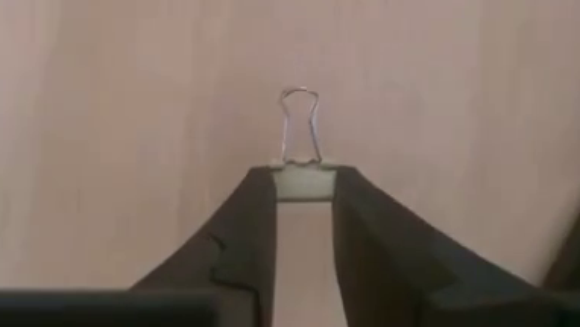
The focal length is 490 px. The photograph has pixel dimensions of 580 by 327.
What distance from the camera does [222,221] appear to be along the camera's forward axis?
0.08 metres

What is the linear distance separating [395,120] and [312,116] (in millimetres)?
26

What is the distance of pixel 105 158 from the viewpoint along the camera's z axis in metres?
0.16

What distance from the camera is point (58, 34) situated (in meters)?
0.15

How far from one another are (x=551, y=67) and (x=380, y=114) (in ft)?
0.18

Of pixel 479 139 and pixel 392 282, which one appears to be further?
pixel 479 139

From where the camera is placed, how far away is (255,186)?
0.10 metres

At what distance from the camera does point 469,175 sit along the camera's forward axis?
16.0 centimetres

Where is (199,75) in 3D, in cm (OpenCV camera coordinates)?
(-2.9, -2.8, 15.6)

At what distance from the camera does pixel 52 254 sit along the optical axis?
15.7 centimetres

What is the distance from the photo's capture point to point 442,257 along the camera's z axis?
7.3cm

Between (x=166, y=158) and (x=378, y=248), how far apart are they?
96mm

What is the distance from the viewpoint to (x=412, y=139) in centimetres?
15.9

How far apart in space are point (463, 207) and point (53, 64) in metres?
0.14

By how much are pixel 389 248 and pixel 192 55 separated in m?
0.10

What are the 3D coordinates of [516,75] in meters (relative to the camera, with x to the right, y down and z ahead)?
(0.071, -0.028, 0.159)

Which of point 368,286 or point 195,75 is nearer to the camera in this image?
point 368,286

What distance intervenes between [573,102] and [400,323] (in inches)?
4.81

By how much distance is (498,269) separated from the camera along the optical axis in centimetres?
7.1

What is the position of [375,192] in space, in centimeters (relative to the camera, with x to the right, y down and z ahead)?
(1.6, 0.5, 9.8)

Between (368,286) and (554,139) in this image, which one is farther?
(554,139)
